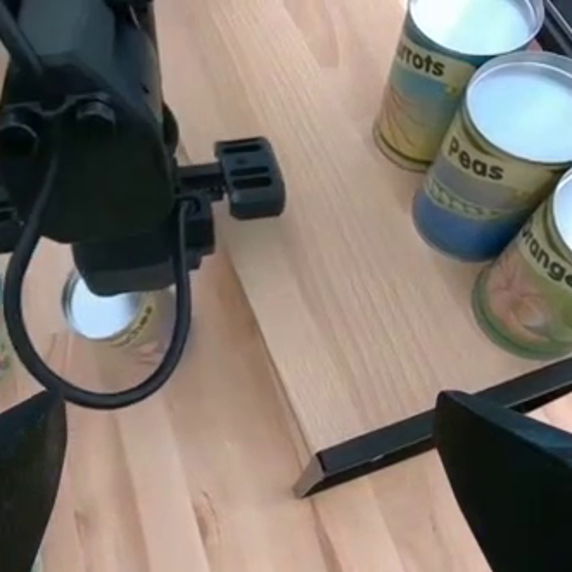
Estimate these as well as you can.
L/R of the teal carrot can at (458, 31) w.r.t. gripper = Right
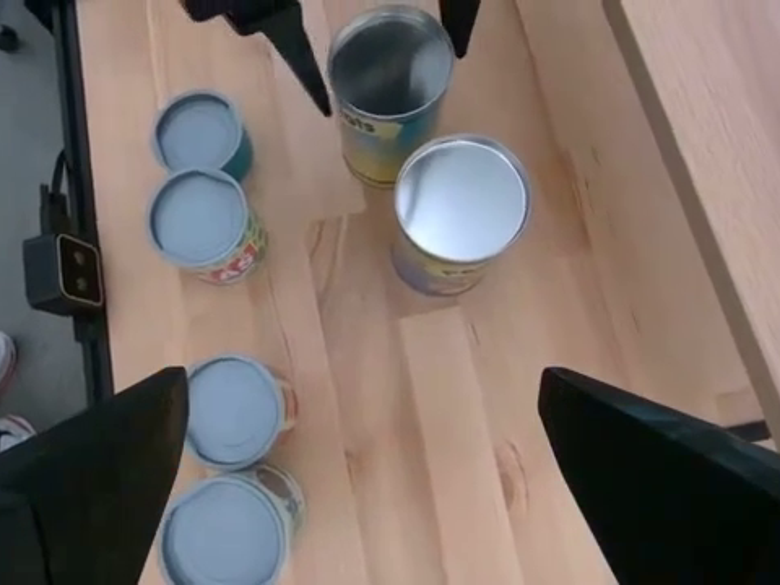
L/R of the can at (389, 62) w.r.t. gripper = Right
